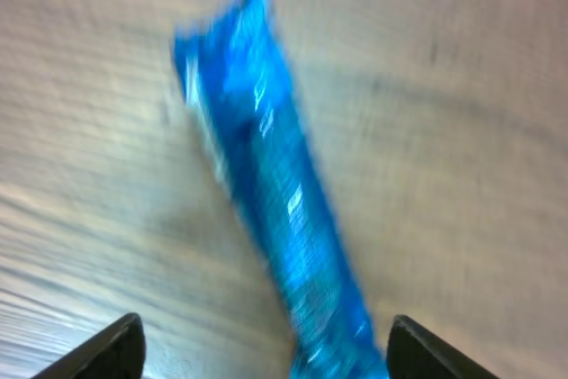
How far does the TCP still need to travel forward to reach the level of the blue packet?
a: 93 millimeters
b: 45 millimeters
c: 194 millimeters
d: 22 millimeters
a: 93 millimeters
Determine if the blue packet is positioned left of the end effector.
a: Yes
b: No
a: Yes
In the wrist cam, what up/down offset separates the end effector's pointing axis from the blue packet?
a: 59 millimeters down
b: 59 millimeters up
b: 59 millimeters up
